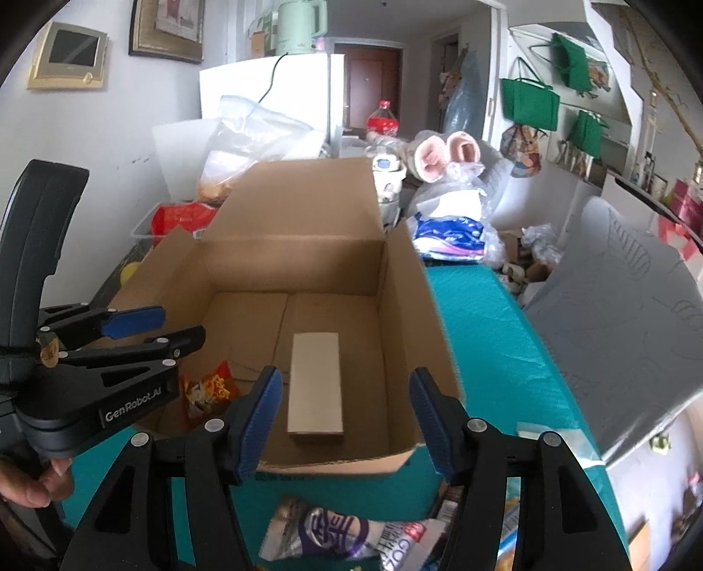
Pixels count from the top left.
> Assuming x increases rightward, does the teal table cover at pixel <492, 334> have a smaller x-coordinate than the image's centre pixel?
No.
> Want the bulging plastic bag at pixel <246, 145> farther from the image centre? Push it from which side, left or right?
Right.
